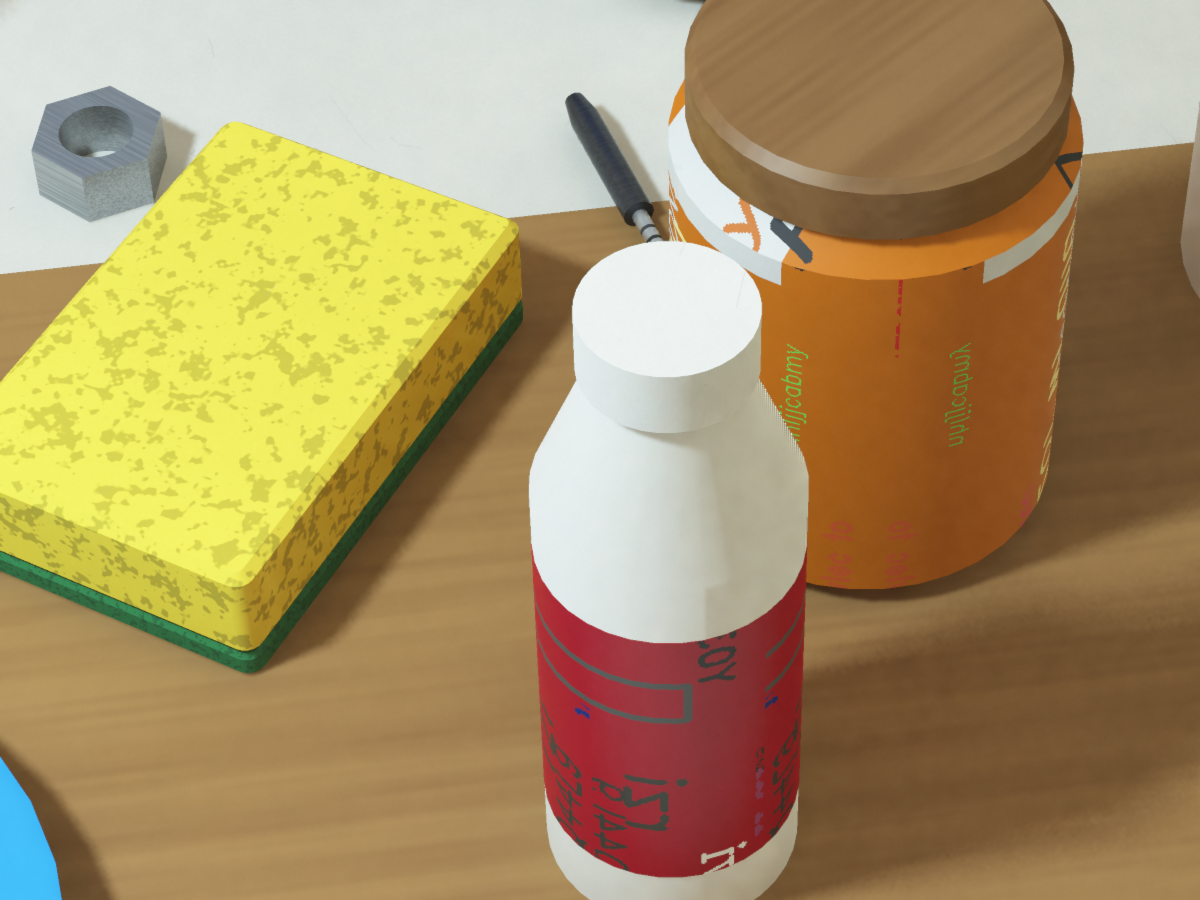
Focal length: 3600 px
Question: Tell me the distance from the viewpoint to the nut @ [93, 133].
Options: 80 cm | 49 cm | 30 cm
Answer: 80 cm

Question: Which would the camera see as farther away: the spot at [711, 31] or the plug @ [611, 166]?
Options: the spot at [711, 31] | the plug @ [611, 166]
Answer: the plug @ [611, 166]

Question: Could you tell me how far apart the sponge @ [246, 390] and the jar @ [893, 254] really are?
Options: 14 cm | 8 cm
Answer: 14 cm

